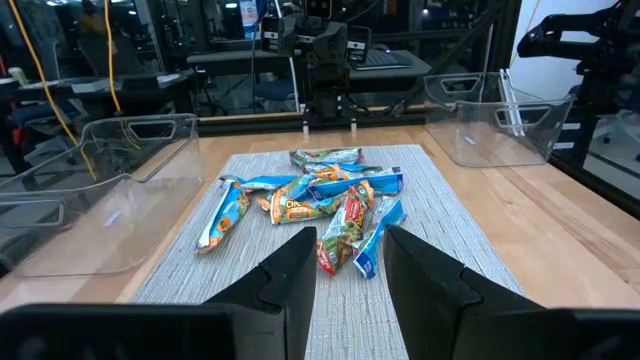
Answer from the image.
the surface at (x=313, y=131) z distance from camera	73.6 centimeters
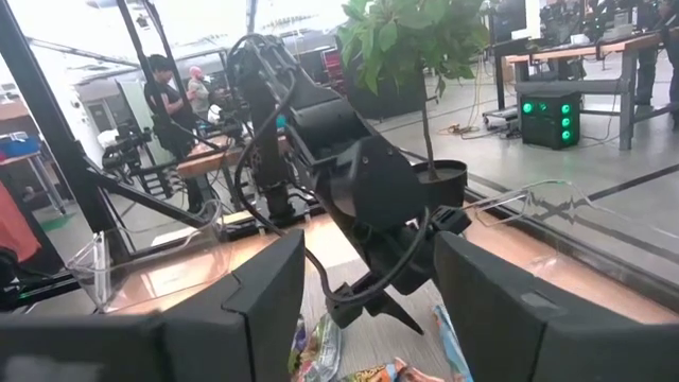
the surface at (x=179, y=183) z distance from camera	201.8 centimeters
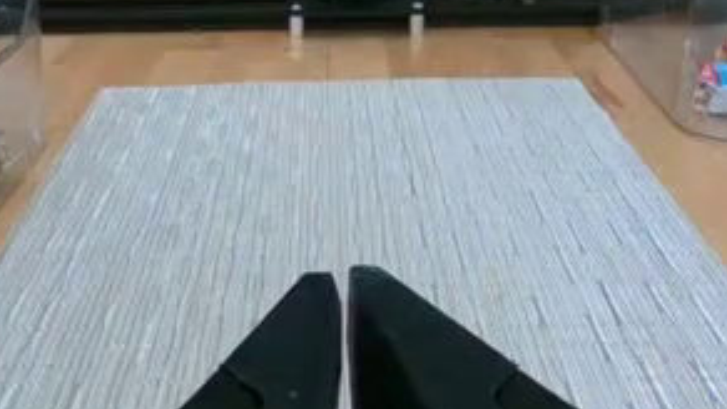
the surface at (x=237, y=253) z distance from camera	40.3 centimeters
